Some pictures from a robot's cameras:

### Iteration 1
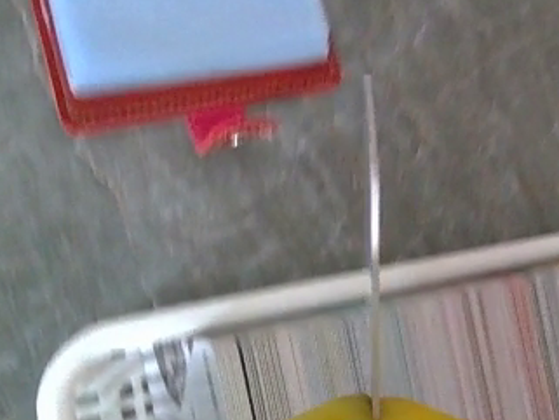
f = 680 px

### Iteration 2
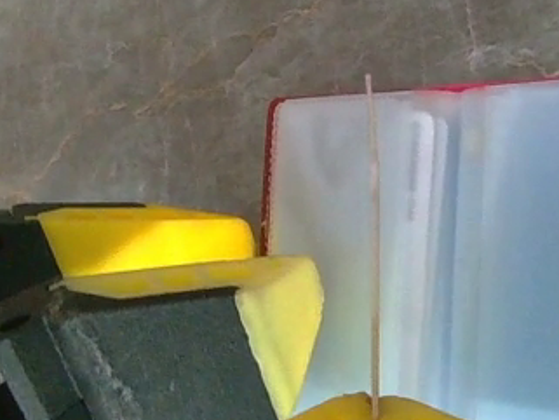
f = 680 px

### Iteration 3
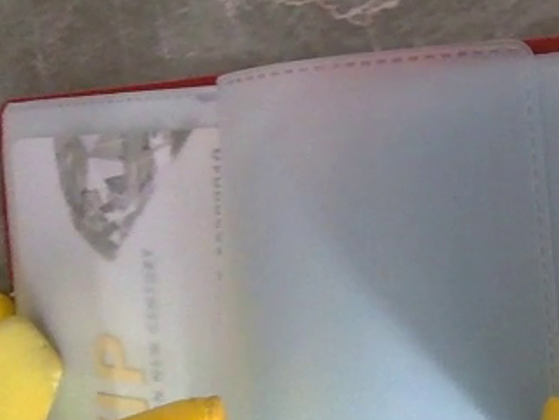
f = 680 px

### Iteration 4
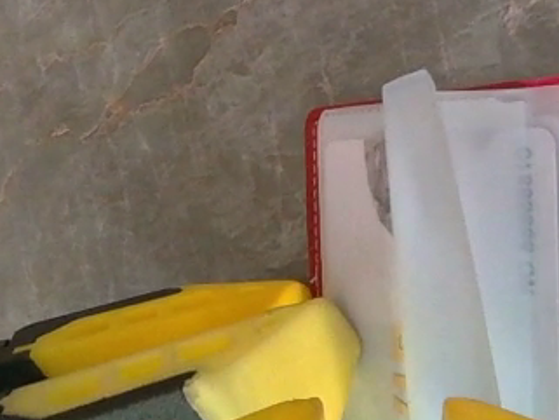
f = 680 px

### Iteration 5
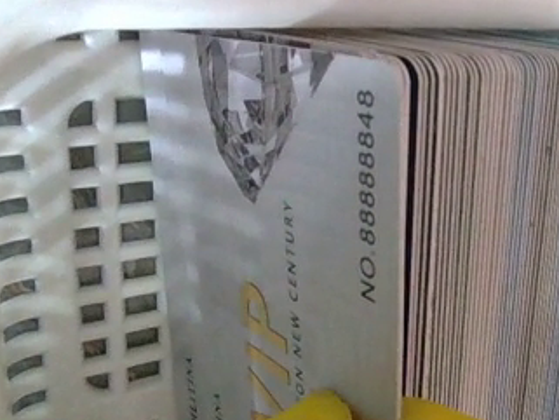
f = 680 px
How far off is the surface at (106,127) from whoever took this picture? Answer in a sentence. In this image, the depth of the surface at (106,127) is roughly 114 mm.
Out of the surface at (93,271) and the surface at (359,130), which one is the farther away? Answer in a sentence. Looking at the surface at (93,271) and the surface at (359,130), the one further back is the surface at (93,271).
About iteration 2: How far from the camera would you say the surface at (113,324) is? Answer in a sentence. The surface at (113,324) lies at roughly 139 mm from the camera.
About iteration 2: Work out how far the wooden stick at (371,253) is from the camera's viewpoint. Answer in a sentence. The range from the camera to the wooden stick at (371,253) is 178 mm.
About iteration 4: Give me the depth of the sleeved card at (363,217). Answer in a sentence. The sleeved card at (363,217) has a depth from the camera of 141 mm.
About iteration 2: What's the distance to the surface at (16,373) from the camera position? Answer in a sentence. The surface at (16,373) lies at roughly 138 mm from the camera.
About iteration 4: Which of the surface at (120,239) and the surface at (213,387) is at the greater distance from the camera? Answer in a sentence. For the surface at (120,239) versus the surface at (213,387), the deeper object is the surface at (120,239).
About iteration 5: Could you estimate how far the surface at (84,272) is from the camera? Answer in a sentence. The estimated depth of the surface at (84,272) from the camera is 123 mm.
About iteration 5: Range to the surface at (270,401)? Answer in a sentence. The surface at (270,401) has a depth from the camera of 108 mm.
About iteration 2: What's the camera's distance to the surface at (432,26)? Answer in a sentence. The estimated depth of the surface at (432,26) from the camera is 178 mm.
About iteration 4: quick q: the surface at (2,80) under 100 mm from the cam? No
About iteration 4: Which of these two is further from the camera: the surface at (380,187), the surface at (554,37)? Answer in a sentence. Of the two, the surface at (380,187) and the surface at (554,37), the farther is the surface at (380,187).
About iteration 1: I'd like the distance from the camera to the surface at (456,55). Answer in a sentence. Seen from the camera, the surface at (456,55) lies at a depth of 295 mm.
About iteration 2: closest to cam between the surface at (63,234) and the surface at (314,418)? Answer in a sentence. Of the surface at (63,234) and the surface at (314,418), the camera is closer to the surface at (314,418).
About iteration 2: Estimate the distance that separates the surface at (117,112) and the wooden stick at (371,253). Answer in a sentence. The wooden stick at (371,253) lies at a distance from the surface at (117,112) of about 179 mm.
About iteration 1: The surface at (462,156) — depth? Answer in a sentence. The surface at (462,156) has a depth from the camera of 291 mm.
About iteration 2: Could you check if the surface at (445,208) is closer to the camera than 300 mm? Yes
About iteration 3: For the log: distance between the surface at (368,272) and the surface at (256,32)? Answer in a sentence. Measured in 3D, the distance from the surface at (368,272) to the surface at (256,32) is 48 mm.
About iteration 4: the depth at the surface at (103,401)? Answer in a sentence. Looking through the camera, the surface at (103,401) is about 118 mm away.
